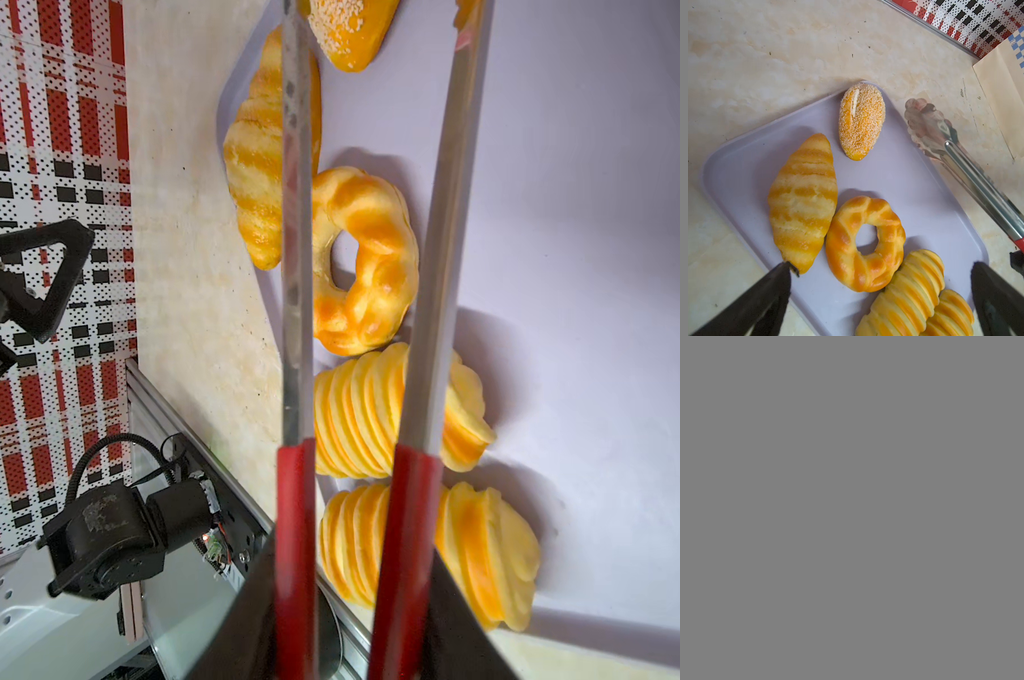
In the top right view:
Relative move from jaws to the seeded bun at (861, 121)? 2.2 centimeters to the left / 2.7 centimeters up / 17.7 centimeters forward
Relative to my fingertips, how far to the side is the tray at (914, 179)? 6.0 centimeters to the right
Would a 10 centimeters advance of the TCP along its approach vector fall short of the tray at (914, 179)? Return a boolean. true
What is the Euclidean distance from the gripper fingertips to the croissant at (803, 200)? 11.7 centimeters
